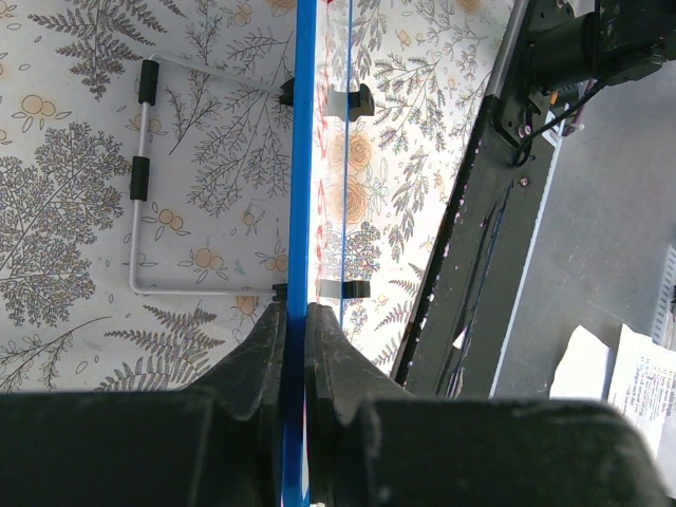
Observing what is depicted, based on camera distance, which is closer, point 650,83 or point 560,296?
point 560,296

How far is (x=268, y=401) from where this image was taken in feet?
0.232

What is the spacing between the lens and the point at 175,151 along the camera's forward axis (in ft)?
0.953

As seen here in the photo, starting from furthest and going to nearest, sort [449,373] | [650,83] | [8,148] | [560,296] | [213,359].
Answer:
[650,83]
[560,296]
[449,373]
[213,359]
[8,148]

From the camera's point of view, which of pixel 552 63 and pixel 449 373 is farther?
pixel 552 63

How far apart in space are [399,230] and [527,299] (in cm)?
20.3

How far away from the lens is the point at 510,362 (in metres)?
0.500

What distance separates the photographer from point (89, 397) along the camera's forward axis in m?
0.032

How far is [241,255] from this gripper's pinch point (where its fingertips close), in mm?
179

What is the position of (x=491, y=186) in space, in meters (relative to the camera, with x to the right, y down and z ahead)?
(0.157, -0.069, 0.479)

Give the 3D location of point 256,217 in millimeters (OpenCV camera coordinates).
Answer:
(-59, -26, 324)

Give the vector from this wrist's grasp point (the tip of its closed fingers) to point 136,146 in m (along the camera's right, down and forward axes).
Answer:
(-0.114, -0.087, 0.127)

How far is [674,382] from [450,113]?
58.8cm

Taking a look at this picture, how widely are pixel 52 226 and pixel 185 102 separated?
0.114 m

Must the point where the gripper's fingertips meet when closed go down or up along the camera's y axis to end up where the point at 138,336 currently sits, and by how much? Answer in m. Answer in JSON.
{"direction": "down", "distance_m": 0.032}

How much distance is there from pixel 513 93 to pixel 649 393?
0.485m

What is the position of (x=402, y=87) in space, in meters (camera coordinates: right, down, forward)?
(0.057, -0.148, 0.408)

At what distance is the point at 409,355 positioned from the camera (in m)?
0.414

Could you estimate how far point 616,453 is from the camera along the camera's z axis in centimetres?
3.2

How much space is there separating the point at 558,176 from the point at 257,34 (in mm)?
395

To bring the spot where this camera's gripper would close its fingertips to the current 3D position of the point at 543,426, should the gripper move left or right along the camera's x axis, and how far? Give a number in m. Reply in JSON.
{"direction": "right", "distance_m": 0.027}

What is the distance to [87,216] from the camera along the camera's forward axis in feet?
0.851

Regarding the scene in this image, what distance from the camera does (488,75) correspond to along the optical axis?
478 mm

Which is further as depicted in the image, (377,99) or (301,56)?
(377,99)

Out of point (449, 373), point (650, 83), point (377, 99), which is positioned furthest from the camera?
point (650, 83)

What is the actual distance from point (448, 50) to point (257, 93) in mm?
217

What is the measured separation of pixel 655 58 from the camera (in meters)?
0.405
